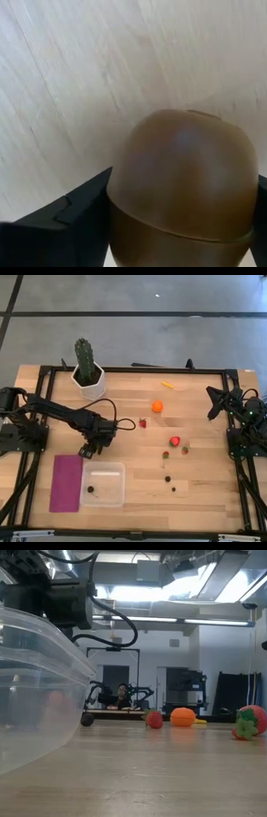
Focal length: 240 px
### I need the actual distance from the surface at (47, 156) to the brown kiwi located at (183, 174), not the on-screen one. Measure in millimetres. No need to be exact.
Approx. 66 mm.

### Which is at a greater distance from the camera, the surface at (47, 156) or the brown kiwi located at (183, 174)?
The surface at (47, 156).

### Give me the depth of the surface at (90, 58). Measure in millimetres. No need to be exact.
Approx. 99 mm.

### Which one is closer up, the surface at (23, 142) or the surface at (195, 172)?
The surface at (195, 172).

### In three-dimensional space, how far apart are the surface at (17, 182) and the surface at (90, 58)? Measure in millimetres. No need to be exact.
Approx. 66 mm.

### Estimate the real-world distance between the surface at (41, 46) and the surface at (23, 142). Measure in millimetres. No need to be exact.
Approx. 42 mm.

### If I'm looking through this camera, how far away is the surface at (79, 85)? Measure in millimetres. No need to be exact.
Approx. 102 mm.

